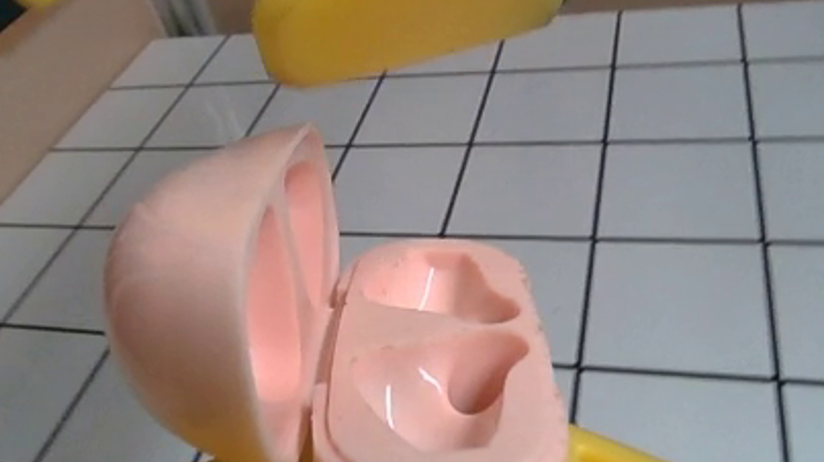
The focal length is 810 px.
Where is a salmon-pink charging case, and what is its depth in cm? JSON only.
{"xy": [409, 362], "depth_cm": 7.2}
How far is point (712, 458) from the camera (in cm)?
38.3
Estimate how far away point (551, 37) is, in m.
0.714
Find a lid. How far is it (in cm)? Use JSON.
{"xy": [223, 262], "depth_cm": 6.1}
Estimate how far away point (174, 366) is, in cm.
6.1
